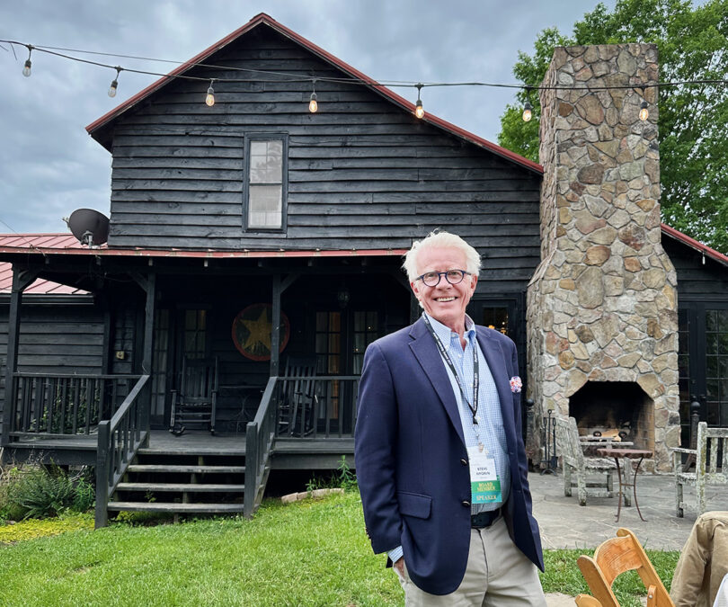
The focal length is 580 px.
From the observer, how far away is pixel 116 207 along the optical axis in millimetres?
9523

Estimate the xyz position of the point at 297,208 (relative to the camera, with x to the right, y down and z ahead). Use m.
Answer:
(-1.09, -1.57, 9.52)

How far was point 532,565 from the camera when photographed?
6.34 ft

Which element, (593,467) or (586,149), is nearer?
(593,467)

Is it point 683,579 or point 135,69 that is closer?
point 683,579

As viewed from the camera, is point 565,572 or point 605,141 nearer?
point 565,572

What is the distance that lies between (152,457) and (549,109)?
302 inches

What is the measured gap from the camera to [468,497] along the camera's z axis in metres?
1.81

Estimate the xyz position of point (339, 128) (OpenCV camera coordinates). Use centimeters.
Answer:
(-41, -291, 962)

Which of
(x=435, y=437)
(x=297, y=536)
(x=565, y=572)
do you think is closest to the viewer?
(x=435, y=437)

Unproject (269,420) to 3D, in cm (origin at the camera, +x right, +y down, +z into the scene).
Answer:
(-120, 148, 732)

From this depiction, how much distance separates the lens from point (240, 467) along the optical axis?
23.2ft

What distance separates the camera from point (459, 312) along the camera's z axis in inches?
81.1

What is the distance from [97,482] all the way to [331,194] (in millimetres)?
5450

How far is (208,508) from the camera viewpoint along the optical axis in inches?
257

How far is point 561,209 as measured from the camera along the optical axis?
838 cm

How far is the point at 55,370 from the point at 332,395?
515 centimetres

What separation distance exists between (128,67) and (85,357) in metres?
5.19

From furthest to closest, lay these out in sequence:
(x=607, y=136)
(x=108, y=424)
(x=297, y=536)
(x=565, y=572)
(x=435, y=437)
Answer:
(x=607, y=136) > (x=108, y=424) > (x=297, y=536) > (x=565, y=572) > (x=435, y=437)

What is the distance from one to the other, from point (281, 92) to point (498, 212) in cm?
412

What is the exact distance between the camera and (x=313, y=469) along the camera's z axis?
8023mm

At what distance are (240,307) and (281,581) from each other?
6164 millimetres

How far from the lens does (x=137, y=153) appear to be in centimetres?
963
